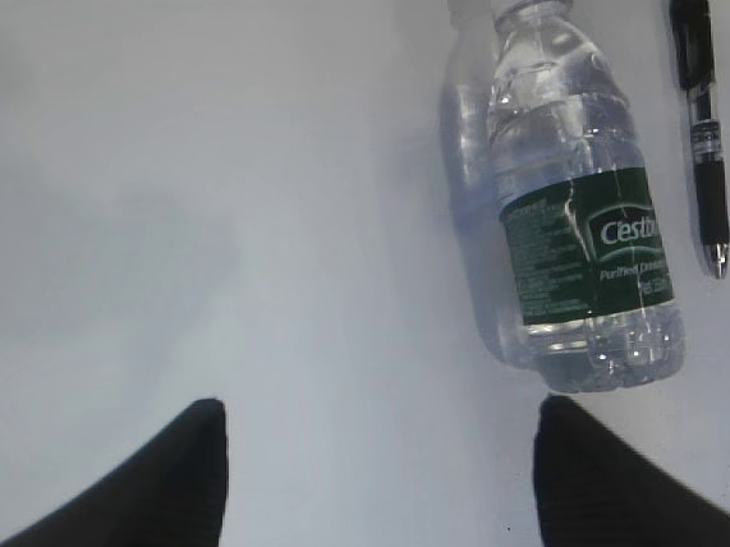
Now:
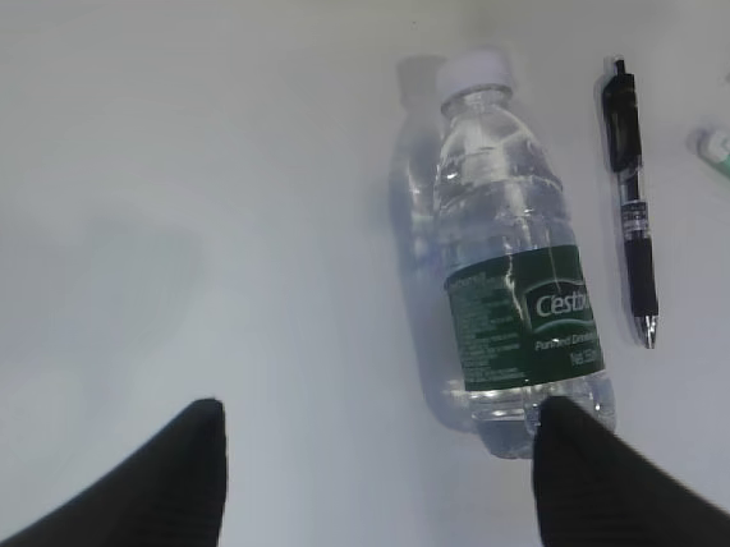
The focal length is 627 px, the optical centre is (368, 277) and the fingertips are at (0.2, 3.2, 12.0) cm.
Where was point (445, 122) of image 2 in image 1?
[499, 39]
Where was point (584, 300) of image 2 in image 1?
[653, 227]
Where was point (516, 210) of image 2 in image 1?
[578, 132]
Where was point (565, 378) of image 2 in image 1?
[631, 309]
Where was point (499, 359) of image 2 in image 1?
[560, 291]
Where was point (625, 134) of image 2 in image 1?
[697, 48]
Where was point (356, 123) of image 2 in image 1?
[403, 47]
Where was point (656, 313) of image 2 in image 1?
[728, 242]
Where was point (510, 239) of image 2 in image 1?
[571, 164]
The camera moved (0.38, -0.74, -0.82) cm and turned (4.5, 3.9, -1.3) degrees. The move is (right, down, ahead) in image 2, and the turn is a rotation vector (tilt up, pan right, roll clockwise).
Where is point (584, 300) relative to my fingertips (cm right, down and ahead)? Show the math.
In image 1: (653, 227)
Lens distortion: small, but the parallax is too slight for a reliable depth
Depth by eye ≈ 26.4 cm
Right of the camera = (x − centre x) × depth / focal length = (584 − 368) × 26.4 / 627 = 9.1 cm
Down from the camera = (y − centre y) × depth / focal length = (300 − 277) × 26.4 / 627 = 1.0 cm
From the fingertips = (right, down, depth) − fingertips = (9.1, 1.0, 26.4) − (0.2, 3.2, 12.0) = (8.9, -2.2, 14.4) cm
Between the fingers? no
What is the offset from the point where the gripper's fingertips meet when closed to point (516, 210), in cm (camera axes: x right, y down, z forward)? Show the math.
In image 1: (578, 132)
Lens distortion: small
Without the rotation = (578, 132) rotated by (-4.5, -3.9, 1.3) degrees = (531, 190)
Shift in y = 190 − 210 = -20 px
Pixels from centre = 190 − 277 = -87 px
Depth = (focal length × move down − pixels from centre × move ahead) / shift = (627 × (-0.74) − (-87) × (-0.82)) / (-20) = (-463.98 − 71.34) / (-20) = -535.32 / (-20) = 26.8 cm
Right of the camera = (x − centre x) × depth / focal length = (516 − 368) × 26.8 / 627 = 6.3 cm
Down from the camera = (y − centre y) × depth / focal length = (210 − 277) × 26.8 / 627 = -2.9 cm
From the fingertips = (right, down, depth) − fingertips = (6.3, -2.9, 26.8) − (0.2, 3.2, 12.0) = (6.1, -6.1, 14.8) cm
Between the fingers? no
